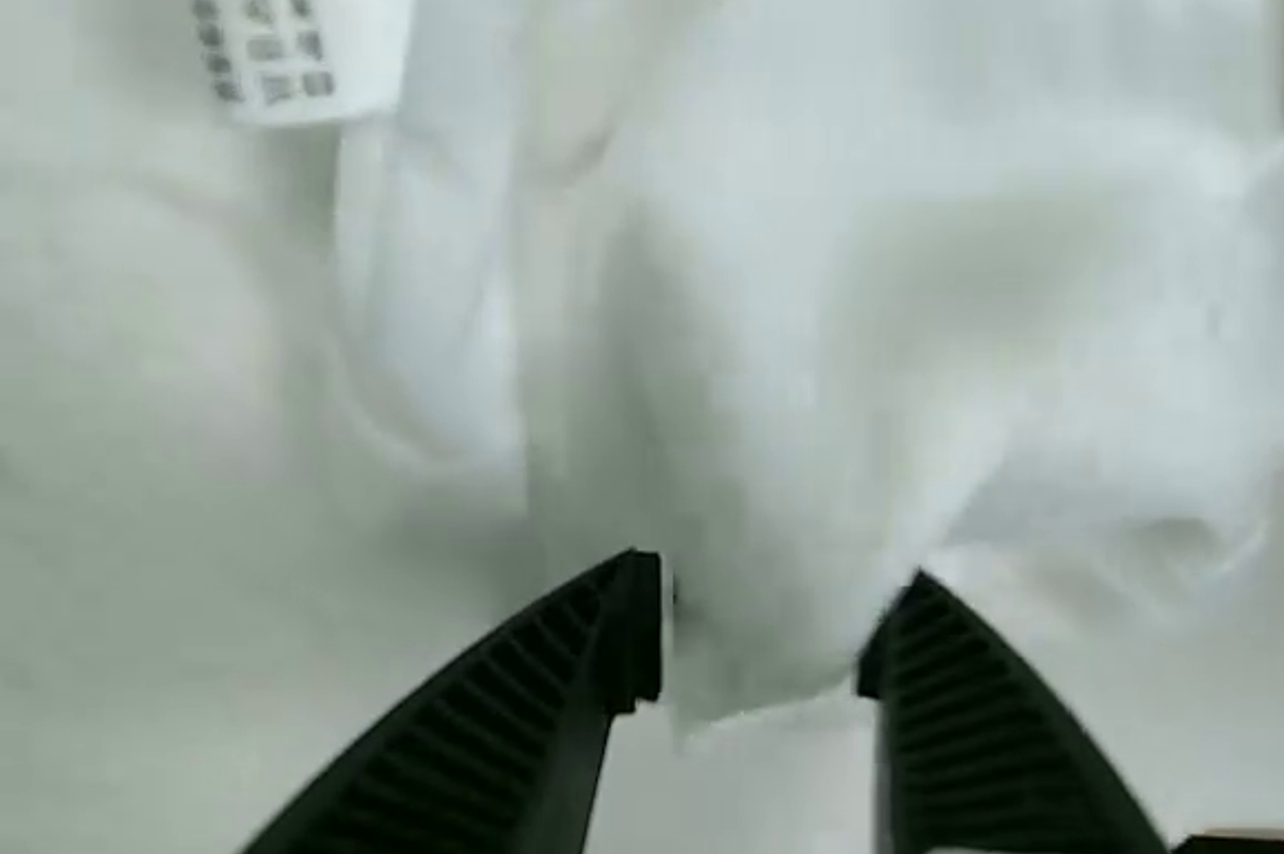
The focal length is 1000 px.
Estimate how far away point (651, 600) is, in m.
0.130
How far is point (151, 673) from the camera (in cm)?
15.3
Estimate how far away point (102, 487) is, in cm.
13.4
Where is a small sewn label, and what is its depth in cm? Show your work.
Location: (302, 36)
Endpoints: (194, 35), (405, 38)
Size in pixels = √((405 - 194)² + (38 - 35)²) = 211 px
Actual size ≈ 2.1 cm
Depth = focal length × actual size / size in pixels = 1000 × 2.1 / 211 = 10.0 cm
